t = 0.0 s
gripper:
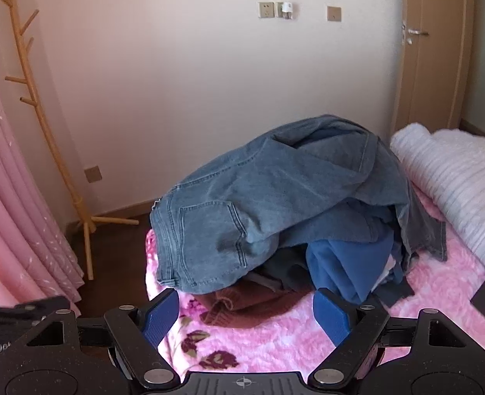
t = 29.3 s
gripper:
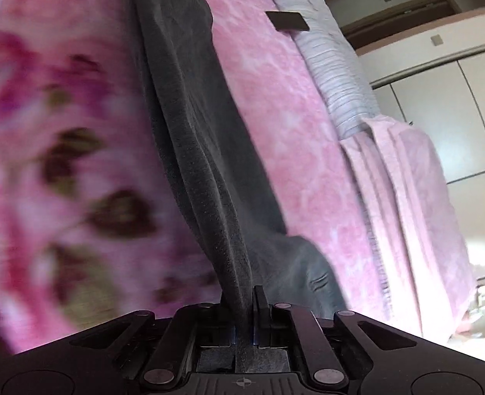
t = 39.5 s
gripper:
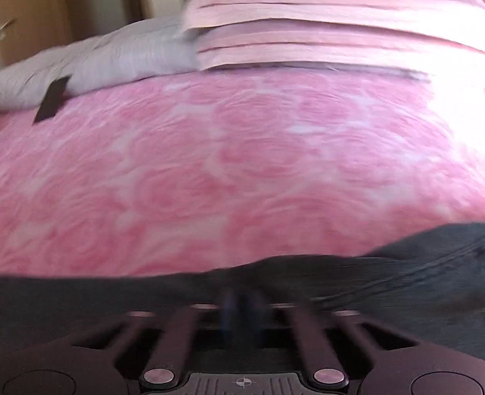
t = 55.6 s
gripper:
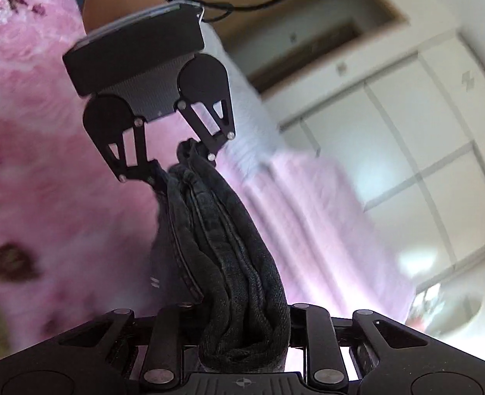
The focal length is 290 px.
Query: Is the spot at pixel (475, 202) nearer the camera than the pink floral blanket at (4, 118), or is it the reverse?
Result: The pink floral blanket at (4, 118) is the nearer one.
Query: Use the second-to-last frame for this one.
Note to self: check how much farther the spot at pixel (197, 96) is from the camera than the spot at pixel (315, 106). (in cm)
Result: Depth difference is 8cm.
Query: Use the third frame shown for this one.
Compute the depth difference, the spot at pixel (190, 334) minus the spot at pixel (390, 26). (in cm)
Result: Close to -42cm.
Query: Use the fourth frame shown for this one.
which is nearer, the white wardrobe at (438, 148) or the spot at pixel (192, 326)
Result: The spot at pixel (192, 326) is closest.
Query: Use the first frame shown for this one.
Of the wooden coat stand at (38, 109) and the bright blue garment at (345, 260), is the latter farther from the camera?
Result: Nope.
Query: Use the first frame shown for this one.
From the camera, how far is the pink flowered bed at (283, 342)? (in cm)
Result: 47cm.
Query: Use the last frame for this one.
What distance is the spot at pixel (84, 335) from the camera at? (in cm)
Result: Approximately 7cm.
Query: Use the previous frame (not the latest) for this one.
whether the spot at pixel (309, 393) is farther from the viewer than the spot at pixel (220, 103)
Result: Nope.
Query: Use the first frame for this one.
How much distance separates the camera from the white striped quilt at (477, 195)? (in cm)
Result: The camera is 62cm from the white striped quilt at (477, 195).
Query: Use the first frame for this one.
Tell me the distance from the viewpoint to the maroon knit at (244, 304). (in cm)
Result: It's roughly 50cm from the lens.
